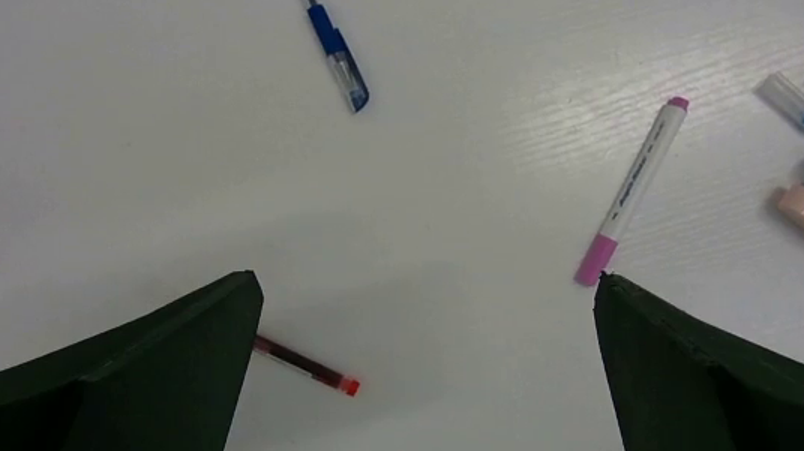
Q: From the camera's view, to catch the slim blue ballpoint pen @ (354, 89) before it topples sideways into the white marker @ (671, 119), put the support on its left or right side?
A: right
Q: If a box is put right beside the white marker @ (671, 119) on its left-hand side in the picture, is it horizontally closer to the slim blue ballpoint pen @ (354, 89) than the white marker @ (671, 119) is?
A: yes
